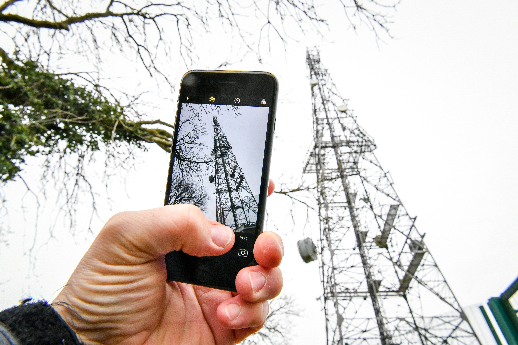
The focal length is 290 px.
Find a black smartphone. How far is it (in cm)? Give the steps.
Location: (221, 165)
Edge pixels: (212, 286), (231, 72)
Size in the image = √((231 - 212)² + (286 - 72)²) = 215 px
True size ≈ 13.6 cm
Distance = focal length × true size / size in the image = 290 × 13.6 / 215 = 18.3 cm
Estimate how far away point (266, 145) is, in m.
0.178
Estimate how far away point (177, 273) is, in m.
0.163
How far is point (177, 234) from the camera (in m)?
0.146
